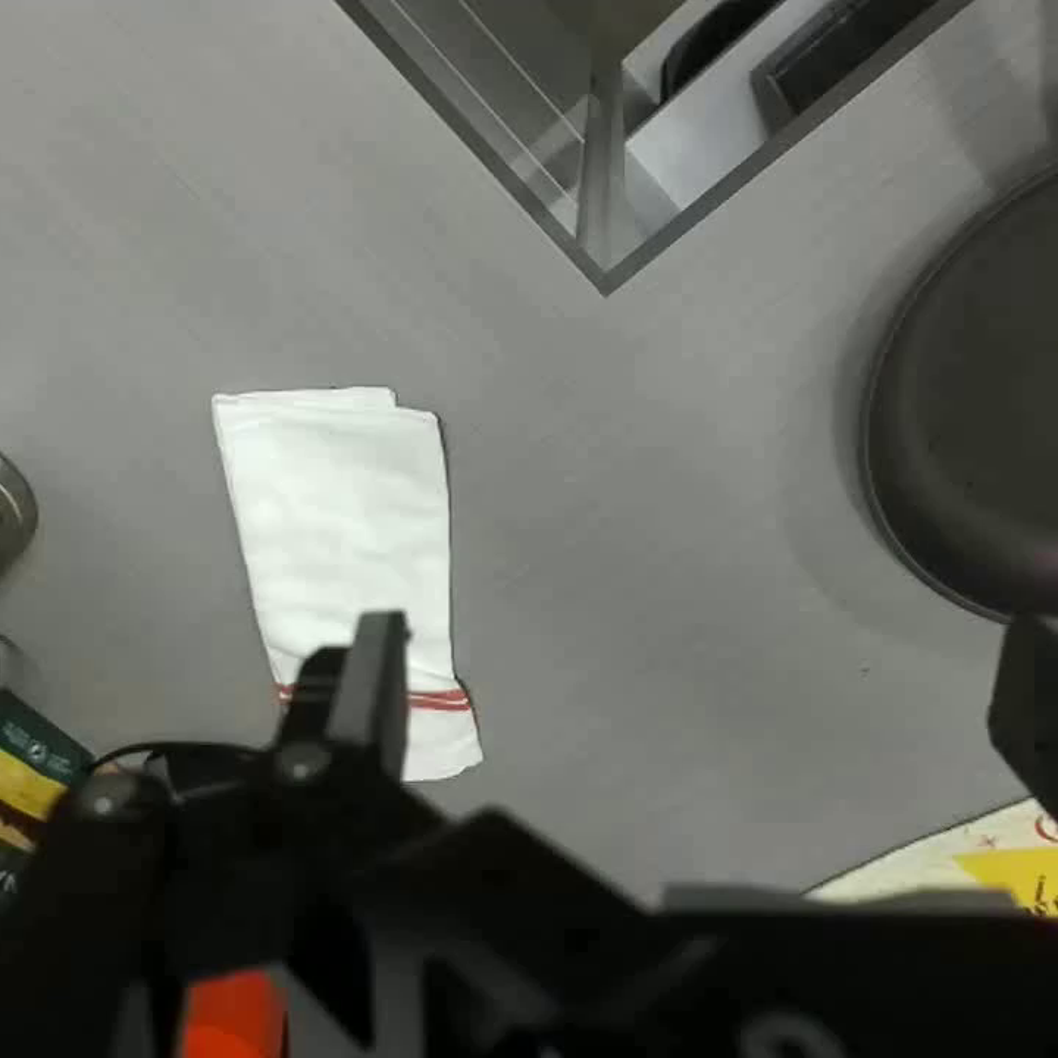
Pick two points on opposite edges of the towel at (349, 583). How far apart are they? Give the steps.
Physical span ≈ 15.1 cm
Edge pixels: (254, 596), (449, 571)
Apparent span = √((449 - 254)² + (596 - 571)²) = 197 px
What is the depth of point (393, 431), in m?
0.712
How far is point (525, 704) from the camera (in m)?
0.840
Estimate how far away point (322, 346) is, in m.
0.687
